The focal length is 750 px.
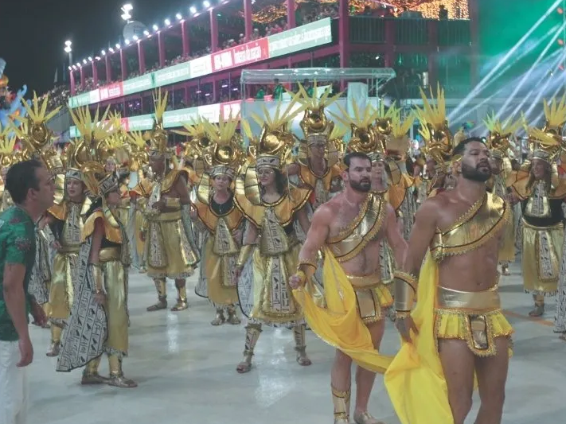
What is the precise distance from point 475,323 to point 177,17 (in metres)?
39.2

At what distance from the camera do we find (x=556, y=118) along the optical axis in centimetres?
860

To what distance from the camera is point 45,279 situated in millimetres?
8422

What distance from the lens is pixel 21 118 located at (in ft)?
29.9

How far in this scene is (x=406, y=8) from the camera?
30294 millimetres

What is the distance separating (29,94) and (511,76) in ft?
104

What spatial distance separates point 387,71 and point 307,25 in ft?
27.5

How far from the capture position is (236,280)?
28.1ft

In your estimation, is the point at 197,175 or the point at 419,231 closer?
the point at 419,231

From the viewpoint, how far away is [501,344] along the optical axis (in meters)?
4.06

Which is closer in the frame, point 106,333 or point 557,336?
point 106,333

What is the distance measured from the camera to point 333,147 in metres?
9.33

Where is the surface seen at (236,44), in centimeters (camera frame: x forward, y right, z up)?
(3393, -214, 766)

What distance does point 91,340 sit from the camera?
6.31 meters

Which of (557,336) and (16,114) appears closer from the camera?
(557,336)

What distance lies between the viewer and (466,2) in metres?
28.4

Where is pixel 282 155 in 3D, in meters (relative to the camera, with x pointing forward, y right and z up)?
(8.16, -0.01, 0.62)

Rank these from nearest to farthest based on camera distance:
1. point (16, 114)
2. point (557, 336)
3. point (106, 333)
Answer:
point (106, 333)
point (557, 336)
point (16, 114)

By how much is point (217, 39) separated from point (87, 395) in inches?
1272

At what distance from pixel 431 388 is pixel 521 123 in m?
8.11

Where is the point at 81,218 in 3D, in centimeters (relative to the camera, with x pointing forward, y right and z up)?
(705, -190, -6)

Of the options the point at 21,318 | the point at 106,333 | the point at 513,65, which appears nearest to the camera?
the point at 21,318

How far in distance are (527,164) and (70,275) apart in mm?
5553
